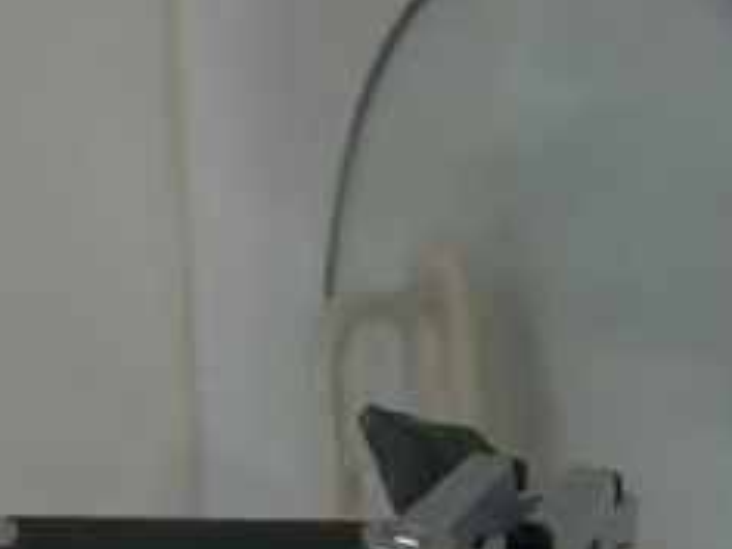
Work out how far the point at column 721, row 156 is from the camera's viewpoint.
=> 0.26 meters
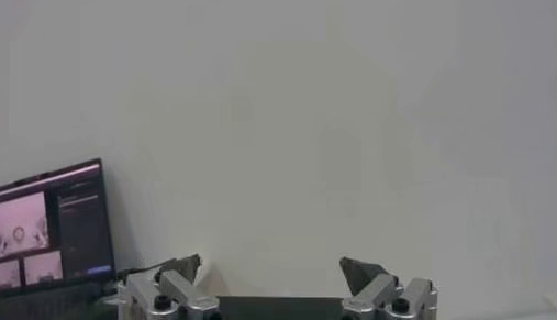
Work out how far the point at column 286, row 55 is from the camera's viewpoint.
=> 0.68 meters
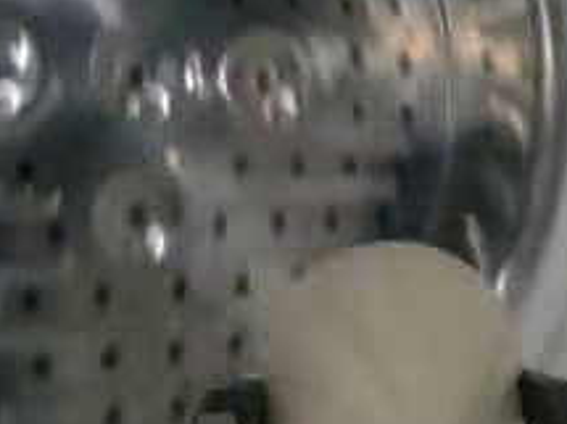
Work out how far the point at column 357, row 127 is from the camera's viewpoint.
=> 0.37 meters
